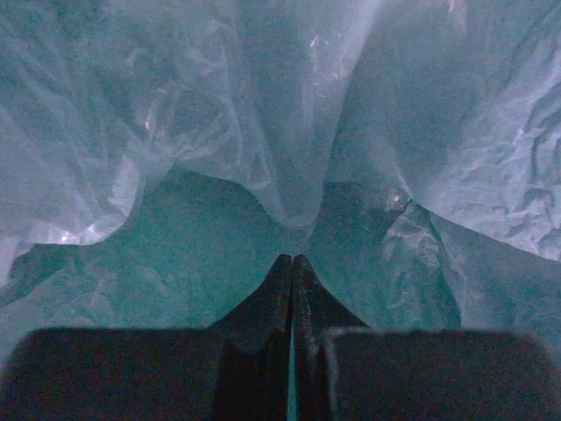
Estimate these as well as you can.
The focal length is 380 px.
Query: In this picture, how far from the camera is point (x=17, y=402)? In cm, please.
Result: I'd say 3.0 cm.
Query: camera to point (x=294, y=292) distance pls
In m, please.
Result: Point (x=294, y=292) sits about 0.102 m away.
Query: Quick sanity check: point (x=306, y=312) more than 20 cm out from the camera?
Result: No.
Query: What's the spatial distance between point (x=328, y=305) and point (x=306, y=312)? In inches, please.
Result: They're about 0.3 in apart.
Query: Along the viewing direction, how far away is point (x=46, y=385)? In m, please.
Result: About 0.031 m from the camera.
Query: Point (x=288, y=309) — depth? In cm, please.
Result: 9.4 cm from the camera.
